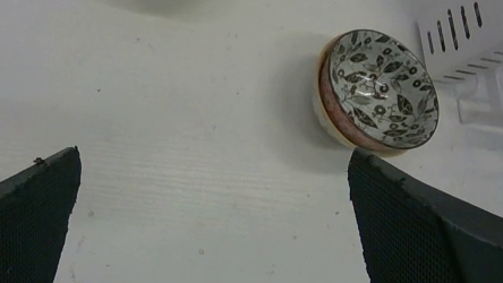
Prompt: Is the white slotted holder at [470, 34] positioned to the left or right of the gripper in this frame?
[1] right [2] left
Response: 1

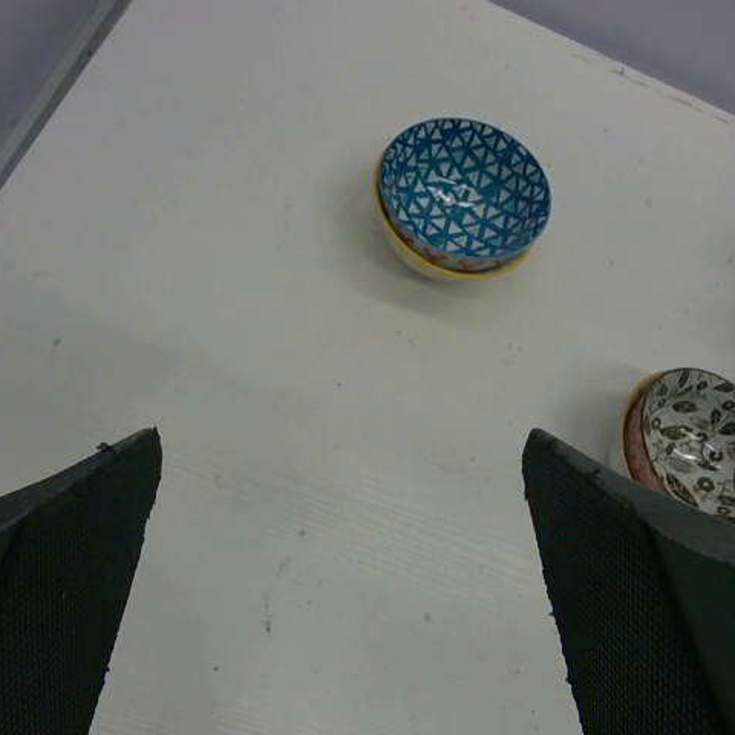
Prompt: Is the grey leaf-patterned bowl at [714, 450] positioned to the left or right of the gripper in this frame?
[1] right [2] left
Response: 1

